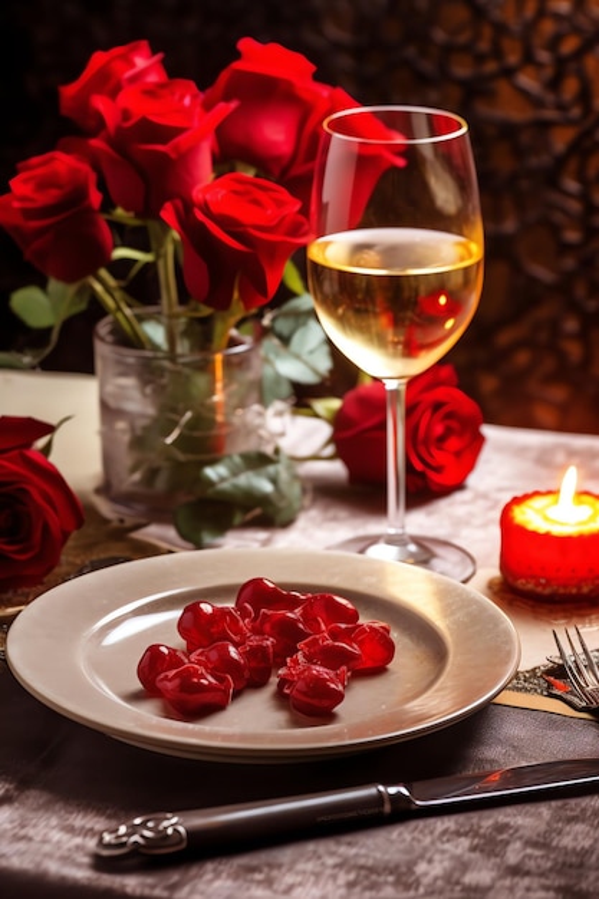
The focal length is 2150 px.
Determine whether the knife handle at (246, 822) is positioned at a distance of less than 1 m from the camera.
yep
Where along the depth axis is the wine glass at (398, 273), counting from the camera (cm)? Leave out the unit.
101.3
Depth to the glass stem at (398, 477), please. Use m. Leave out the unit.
1.070
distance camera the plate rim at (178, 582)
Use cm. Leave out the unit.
98.0
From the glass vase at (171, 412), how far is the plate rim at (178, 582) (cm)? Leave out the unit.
17.4
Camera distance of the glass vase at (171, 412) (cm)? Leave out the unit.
113.4
